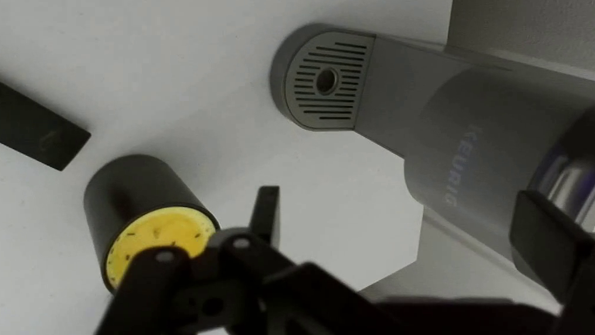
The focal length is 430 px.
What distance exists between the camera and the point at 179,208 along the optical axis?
32.7 centimetres

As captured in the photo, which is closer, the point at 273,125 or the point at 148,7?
the point at 148,7

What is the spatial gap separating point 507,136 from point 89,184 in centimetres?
32.9

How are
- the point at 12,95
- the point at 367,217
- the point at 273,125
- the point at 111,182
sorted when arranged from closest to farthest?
the point at 12,95, the point at 111,182, the point at 273,125, the point at 367,217

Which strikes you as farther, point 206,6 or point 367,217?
point 367,217

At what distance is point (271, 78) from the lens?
0.429 meters

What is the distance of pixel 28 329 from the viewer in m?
0.413

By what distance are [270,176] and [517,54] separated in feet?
1.536

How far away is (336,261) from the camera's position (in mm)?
613

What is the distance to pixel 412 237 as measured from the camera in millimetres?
686

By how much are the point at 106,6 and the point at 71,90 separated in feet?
0.234

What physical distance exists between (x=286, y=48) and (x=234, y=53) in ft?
0.169

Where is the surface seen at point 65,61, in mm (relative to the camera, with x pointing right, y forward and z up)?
(-175, 334, 81)

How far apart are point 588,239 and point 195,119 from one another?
344 millimetres

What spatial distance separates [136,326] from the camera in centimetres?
8.7

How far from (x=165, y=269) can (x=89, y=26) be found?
0.955 ft

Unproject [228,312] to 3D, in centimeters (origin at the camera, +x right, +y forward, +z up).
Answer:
(-1.8, 11.8, -3.9)

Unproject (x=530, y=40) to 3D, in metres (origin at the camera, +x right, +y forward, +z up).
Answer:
(0.366, 0.650, 0.199)

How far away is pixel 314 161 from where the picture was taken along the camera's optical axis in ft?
1.666

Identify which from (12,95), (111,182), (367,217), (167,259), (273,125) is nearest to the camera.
(167,259)

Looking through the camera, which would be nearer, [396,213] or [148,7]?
[148,7]

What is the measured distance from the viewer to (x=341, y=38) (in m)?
0.421

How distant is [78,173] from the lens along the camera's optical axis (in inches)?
14.75
